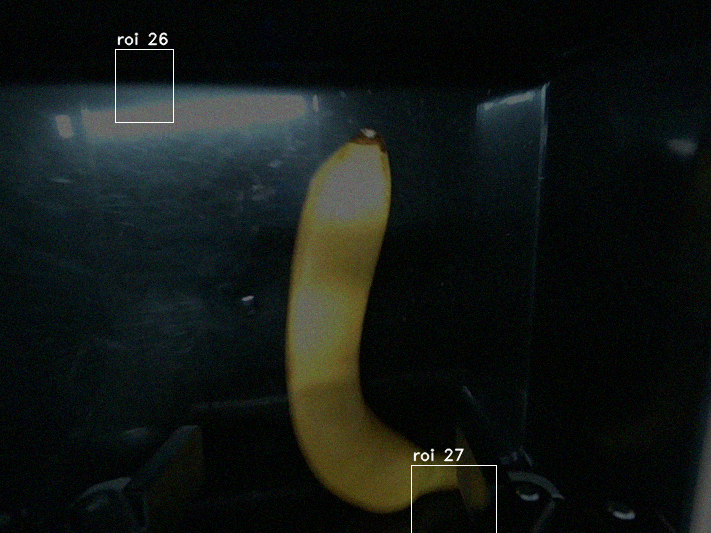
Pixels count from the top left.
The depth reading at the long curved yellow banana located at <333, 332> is 18.4cm.
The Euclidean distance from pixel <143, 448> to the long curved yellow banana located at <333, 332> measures 12.2cm.
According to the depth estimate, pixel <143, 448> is 21.7cm from the camera.
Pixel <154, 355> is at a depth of 20.9cm.
